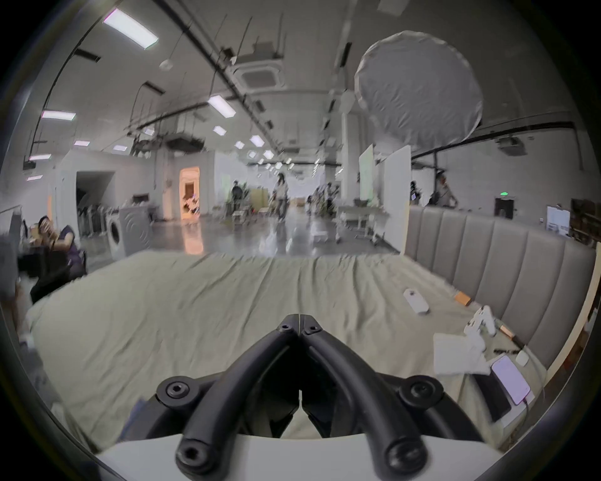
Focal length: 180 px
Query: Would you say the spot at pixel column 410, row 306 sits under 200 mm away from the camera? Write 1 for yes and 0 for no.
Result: 0
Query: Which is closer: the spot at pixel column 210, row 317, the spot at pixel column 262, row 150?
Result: The spot at pixel column 210, row 317.
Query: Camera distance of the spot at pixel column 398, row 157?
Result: 2529 mm.
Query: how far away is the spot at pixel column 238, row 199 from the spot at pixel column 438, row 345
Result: 6650 mm.
